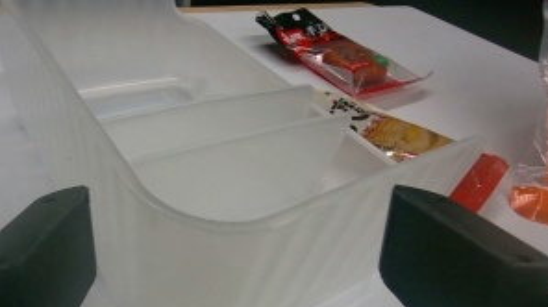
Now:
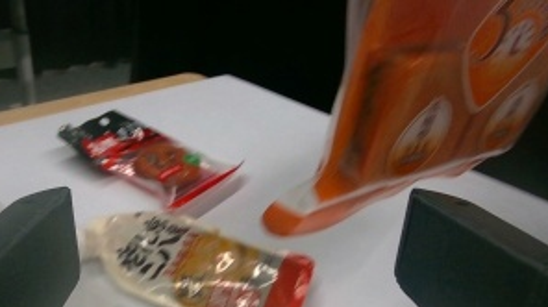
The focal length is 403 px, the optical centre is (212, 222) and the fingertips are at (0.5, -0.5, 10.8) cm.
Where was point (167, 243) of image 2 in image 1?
[356, 119]
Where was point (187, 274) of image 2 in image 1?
[377, 143]
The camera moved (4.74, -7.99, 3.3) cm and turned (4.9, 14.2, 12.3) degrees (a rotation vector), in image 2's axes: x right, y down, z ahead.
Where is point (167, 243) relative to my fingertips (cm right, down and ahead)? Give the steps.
In image 1: (356, 119)
Lens distortion: small
Corrected for the turn = (356, 119) rotated by (-4.9, -14.2, -12.3) degrees = (230, 143)
Parallax in y = 143 - 243 = -100 px
Pixels from centre = 143 - 222 = -79 px
Depth = (focal length * move down - pixels from centre * move ahead) / parallax = (403 * (-7.99) - (-79) * 3.3) / (-100) = (-3219.97 - (-260.7)) / (-100) = -2959.27 / (-100) = 29.6 cm
Right of the camera = (x - centre x) * depth / focal length = (167 - 212) * 29.6 / 403 = -3.3 cm
Down from the camera = (y - centre y) * depth / focal length = (243 - 222) * 29.6 / 403 = 1.5 cm
Offset = (right, down, depth) - fingertips = (-3.3, 1.5, 29.6) - (0.5, -0.5, 10.8) = (-3.8, 2.0, 18.8) cm
Between the fingers? no
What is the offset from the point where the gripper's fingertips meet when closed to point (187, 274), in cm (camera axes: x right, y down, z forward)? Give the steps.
In image 1: (377, 143)
Lens distortion: small
Corrected for the turn = (377, 143) rotated by (-4.9, -14.2, -12.3) degrees = (253, 161)
Parallax in y = 161 - 274 = -113 px
Pixels from centre = 161 - 222 = -61 px
Depth = (focal length * move down - pixels from centre * move ahead) / parallax = (403 * (-7.99) - (-61) * 3.3) / (-113) = (-3219.97 - (-201.3)) / (-113) = -3018.67 / (-113) = 26.7 cm
Right of the camera = (x - centre x) * depth / focal length = (187 - 212) * 26.7 / 403 = -1.7 cm
Down from the camera = (y - centre y) * depth / focal length = (274 - 222) * 26.7 / 403 = 3.4 cm
Offset = (right, down, depth) - fingertips = (-1.7, 3.4, 26.7) - (0.5, -0.5, 10.8) = (-2.2, 3.9, 15.9) cm
Between the fingers? no
